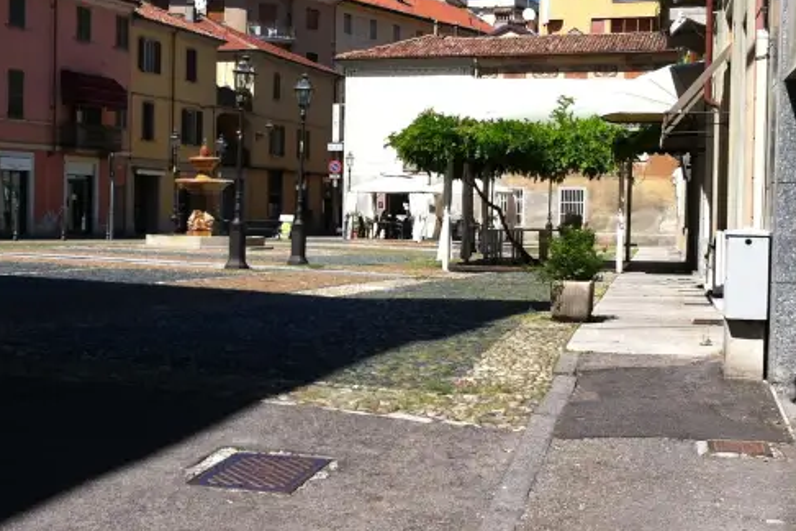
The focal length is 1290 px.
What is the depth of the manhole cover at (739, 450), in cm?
672.7
